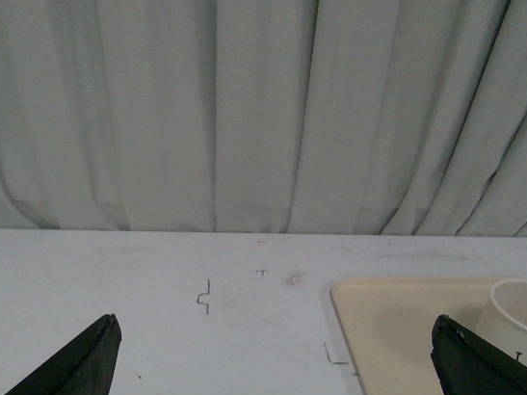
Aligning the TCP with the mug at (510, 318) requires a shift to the right.
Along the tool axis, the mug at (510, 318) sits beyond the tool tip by 7.5 inches.
